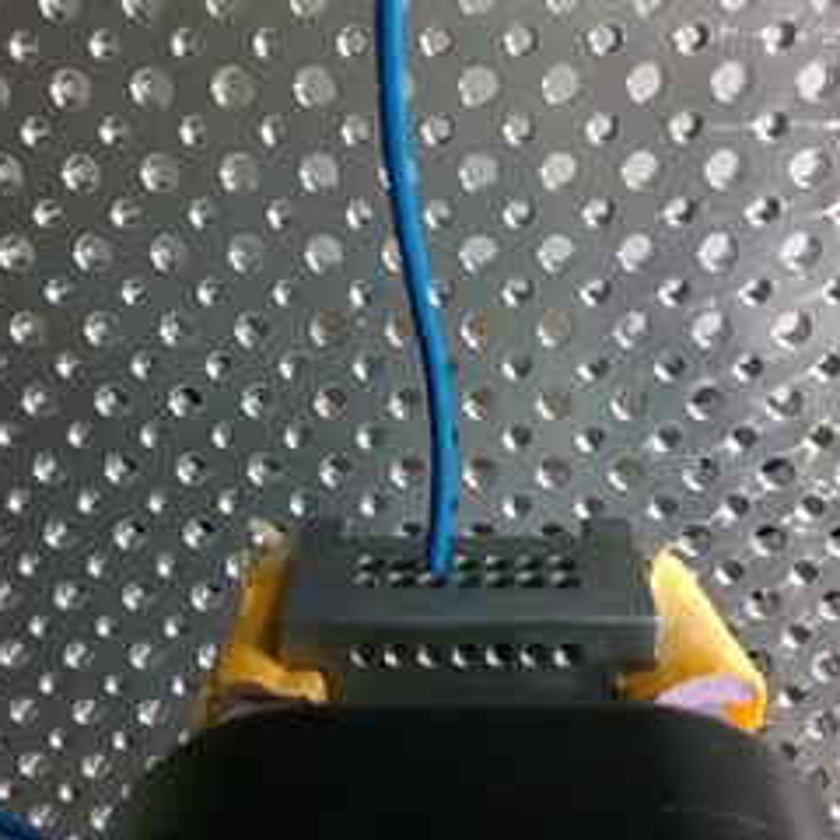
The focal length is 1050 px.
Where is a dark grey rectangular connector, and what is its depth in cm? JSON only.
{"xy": [519, 628], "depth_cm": 11.6}
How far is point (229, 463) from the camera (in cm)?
29.3
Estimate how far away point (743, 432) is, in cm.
28.6
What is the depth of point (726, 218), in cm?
26.3
